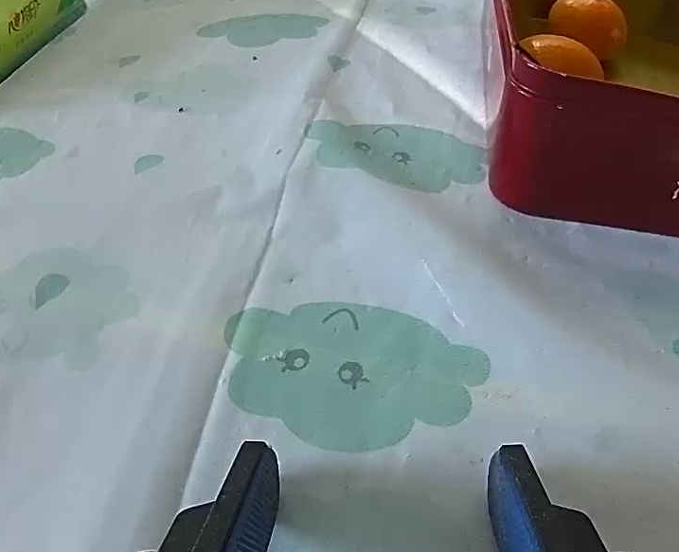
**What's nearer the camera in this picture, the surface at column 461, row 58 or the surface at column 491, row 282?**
surface at column 491, row 282

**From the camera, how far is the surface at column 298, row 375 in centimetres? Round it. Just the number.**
14

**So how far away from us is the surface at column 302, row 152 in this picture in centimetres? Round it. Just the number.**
21

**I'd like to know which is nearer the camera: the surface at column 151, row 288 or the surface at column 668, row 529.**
surface at column 668, row 529

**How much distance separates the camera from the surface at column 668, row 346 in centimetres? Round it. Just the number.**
15

